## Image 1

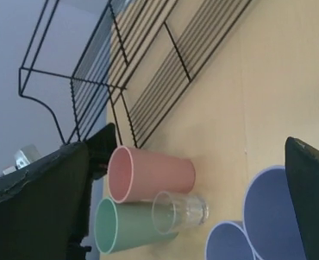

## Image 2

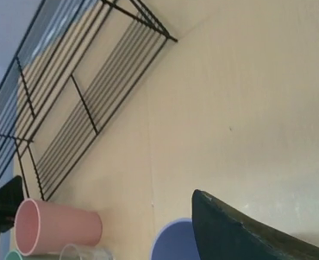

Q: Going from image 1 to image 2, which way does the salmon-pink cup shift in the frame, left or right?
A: Left
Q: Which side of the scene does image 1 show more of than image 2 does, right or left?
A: Left
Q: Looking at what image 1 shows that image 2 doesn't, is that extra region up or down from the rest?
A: Down
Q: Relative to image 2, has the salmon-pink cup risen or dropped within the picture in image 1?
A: Risen
